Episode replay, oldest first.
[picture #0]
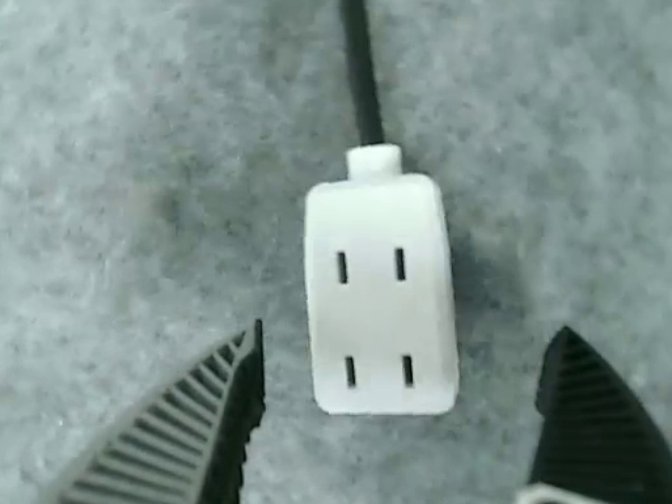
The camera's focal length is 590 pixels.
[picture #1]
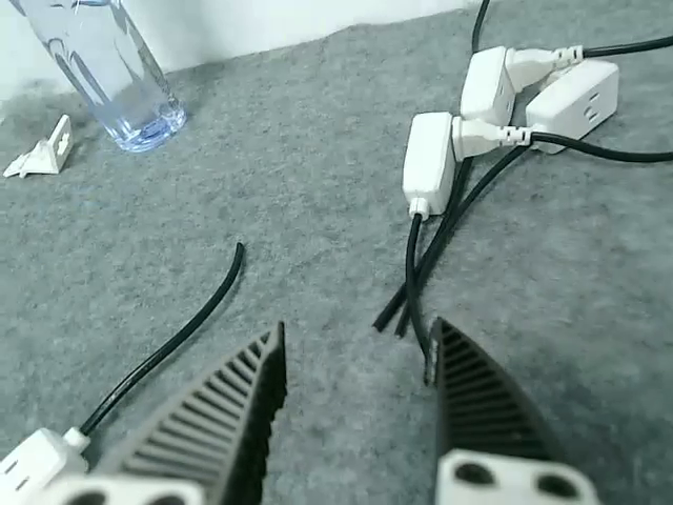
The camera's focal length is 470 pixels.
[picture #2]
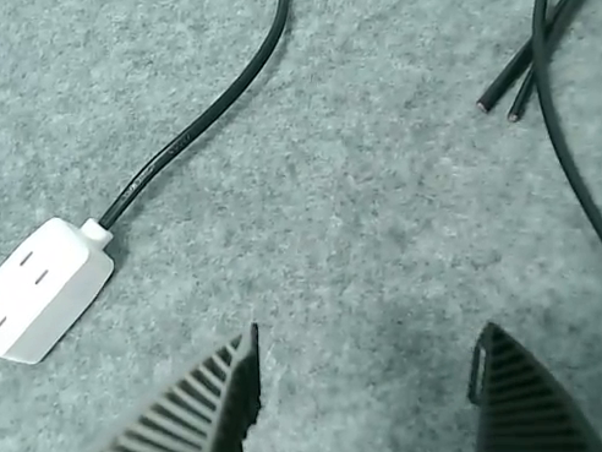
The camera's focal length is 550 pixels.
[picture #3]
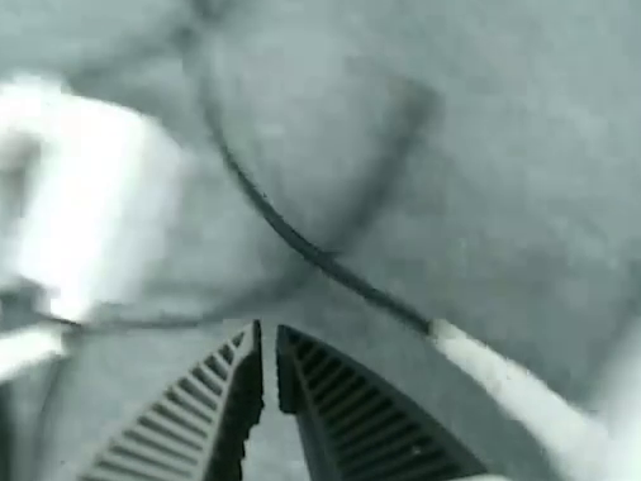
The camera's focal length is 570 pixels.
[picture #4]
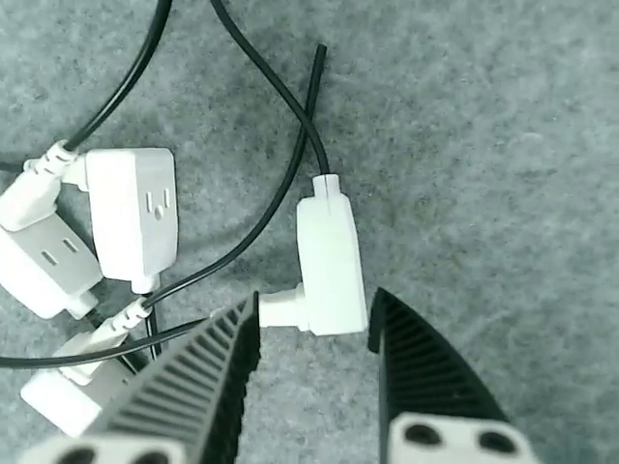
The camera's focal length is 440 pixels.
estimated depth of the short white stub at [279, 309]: 15.9 centimeters.
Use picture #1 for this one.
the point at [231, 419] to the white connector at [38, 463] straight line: 16.8 centimeters.
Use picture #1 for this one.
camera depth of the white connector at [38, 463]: 20.3 centimeters.
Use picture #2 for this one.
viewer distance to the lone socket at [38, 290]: 19.8 centimeters.
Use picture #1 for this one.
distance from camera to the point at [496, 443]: 8.4 centimeters.
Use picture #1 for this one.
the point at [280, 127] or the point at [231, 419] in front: The point at [231, 419].
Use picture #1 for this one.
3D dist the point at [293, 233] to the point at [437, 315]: 10.0 centimeters.
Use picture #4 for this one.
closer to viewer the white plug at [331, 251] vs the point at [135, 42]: The white plug at [331, 251].
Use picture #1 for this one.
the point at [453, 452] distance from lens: 8.2 centimeters.
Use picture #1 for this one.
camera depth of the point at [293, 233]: 27.5 centimeters.
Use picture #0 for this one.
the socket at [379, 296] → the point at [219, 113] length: 6.4 centimeters.
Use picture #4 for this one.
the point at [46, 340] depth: 20.6 centimeters.
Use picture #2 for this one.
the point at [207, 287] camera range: 19.4 centimeters.
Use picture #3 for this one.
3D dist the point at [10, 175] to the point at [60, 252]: 4.6 centimeters.
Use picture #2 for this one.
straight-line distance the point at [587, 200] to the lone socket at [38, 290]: 18.2 centimeters.
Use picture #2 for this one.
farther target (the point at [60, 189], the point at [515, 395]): The point at [60, 189].
